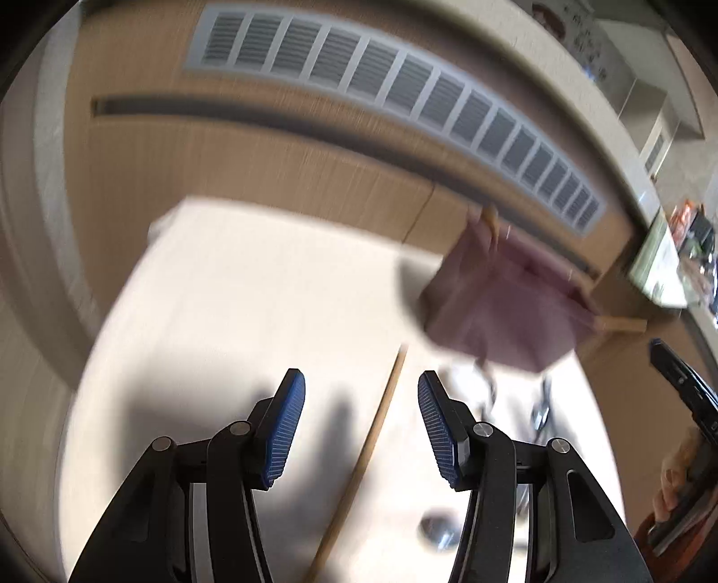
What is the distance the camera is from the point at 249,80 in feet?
0.592

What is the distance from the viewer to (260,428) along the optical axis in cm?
7.5

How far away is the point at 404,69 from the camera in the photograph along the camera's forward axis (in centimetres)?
18.8

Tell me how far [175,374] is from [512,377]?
30.8 cm

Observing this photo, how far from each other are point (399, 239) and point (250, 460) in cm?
31.1

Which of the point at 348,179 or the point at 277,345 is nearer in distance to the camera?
the point at 277,345

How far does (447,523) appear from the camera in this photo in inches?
5.35

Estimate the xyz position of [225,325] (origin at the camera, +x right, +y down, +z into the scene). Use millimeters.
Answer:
(-96, 16, 179)

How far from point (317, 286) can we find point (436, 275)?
0.120 m

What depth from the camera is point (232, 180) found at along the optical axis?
0.255 m

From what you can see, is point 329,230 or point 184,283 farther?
point 329,230

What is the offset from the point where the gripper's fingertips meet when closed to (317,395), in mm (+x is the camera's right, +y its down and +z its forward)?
(-28, 26, 43)

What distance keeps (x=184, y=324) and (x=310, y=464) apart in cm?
12.4

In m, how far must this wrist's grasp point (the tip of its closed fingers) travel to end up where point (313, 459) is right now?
0.064

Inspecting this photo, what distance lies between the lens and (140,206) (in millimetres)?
249

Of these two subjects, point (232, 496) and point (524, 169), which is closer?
point (232, 496)

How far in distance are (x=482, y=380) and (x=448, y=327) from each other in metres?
0.058

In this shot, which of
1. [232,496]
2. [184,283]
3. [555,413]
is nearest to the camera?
[232,496]

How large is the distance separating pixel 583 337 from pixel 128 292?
0.420m

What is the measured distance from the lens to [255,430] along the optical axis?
0.074 meters

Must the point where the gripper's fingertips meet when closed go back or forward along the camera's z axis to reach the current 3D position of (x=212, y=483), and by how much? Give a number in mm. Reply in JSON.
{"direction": "back", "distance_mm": 80}

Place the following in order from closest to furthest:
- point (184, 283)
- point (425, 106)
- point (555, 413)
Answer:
point (184, 283) < point (425, 106) < point (555, 413)

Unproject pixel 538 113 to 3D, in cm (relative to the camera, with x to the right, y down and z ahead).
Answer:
(20.5, -21.8, 21.2)

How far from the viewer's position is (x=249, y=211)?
0.908ft

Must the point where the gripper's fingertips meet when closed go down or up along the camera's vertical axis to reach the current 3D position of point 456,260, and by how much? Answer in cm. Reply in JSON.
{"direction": "up", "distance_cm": 7.3}

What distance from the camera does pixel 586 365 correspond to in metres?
0.706

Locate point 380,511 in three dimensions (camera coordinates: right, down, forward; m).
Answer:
(0.012, 0.126, 0.132)
